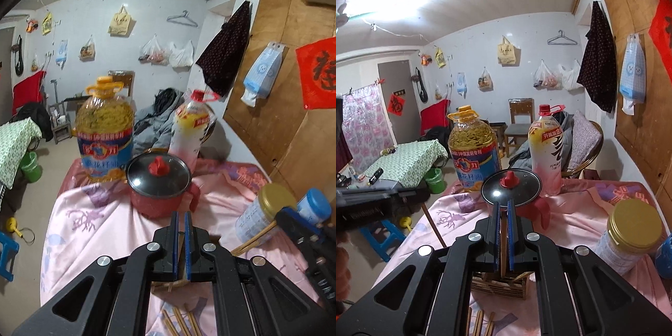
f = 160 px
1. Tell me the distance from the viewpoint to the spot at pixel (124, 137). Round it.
Somewhere near 39 cm.
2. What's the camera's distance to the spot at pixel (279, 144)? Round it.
It's roughly 63 cm from the lens.
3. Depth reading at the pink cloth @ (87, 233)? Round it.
It's roughly 37 cm from the lens.
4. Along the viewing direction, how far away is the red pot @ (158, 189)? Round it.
Somewhere near 37 cm.
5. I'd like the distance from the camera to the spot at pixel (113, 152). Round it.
The spot at pixel (113, 152) sits about 40 cm away.
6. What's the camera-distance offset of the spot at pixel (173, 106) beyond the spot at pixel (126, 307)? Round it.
Roughly 99 cm farther from the camera.
